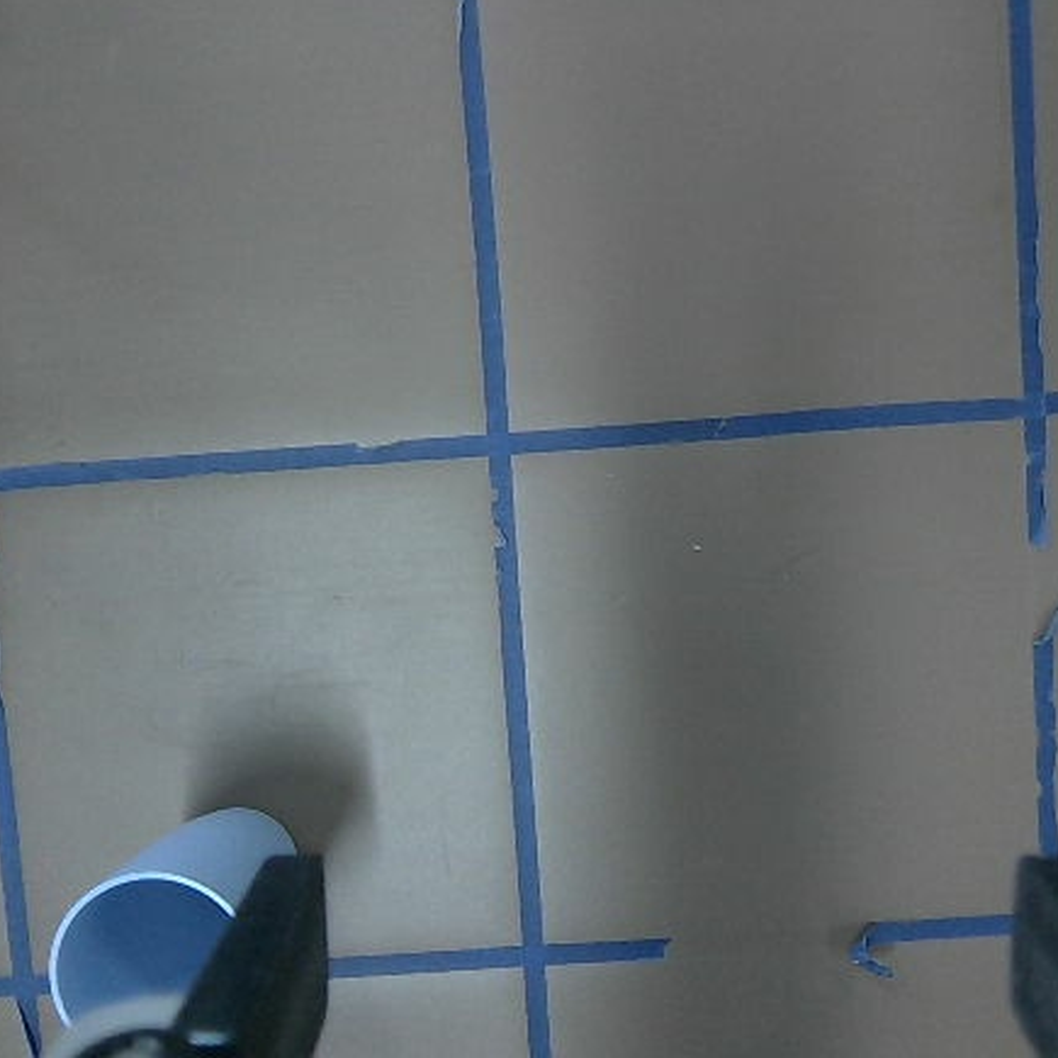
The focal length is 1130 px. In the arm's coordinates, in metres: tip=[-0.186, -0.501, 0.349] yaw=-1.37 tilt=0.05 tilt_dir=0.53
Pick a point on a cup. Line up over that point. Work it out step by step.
Cup: at (137, 937)
Going straight down, the gripper lands at: (614, 557)
Offset right in the image ≈ -0.202 m
Offset up in the image ≈ -0.152 m
Image right, in the arm's axes = (cos(yaw), sin(yaw)) = (cos(-1.37), sin(-1.37)) = (0.199, -0.980)
Image up, in the arm's axes = (-sin(yaw), cos(yaw)) = (0.980, 0.199)
Move = offset right × image right + offset up × image up = -0.202 × (0.199, -0.980) + (-0.152) × (0.980, 0.199) = (-0.189, 0.168) m
Goal = tip + move = (-0.186, -0.501) + (-0.189, 0.168) = (-0.375, -0.333) m
Length of the move = √((-0.189)² + 0.168²) = 0.253 m
Already lined up (within 0.02 m)? 0.253 ≥ 0.02, so no
